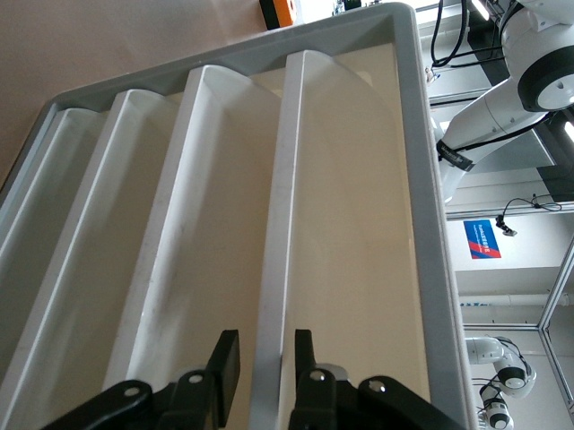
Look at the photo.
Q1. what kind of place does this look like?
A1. it looks like an indoor robotics lab or workspace.

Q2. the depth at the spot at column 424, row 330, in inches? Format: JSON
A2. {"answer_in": 4.7}

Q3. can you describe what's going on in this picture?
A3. a large grey and off-white tray split into long compartments fills most of the view, and they look empty. black gripper fingers poke in from the bottom edge. off to the right there are white robot arms, some cables, metal framing and a small blue and red sign.

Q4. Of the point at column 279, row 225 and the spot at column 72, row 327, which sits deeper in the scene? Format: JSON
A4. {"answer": "spot at column 72, row 327"}

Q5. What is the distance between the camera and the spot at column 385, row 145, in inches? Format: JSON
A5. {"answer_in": 7.9}

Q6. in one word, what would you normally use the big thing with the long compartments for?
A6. storage

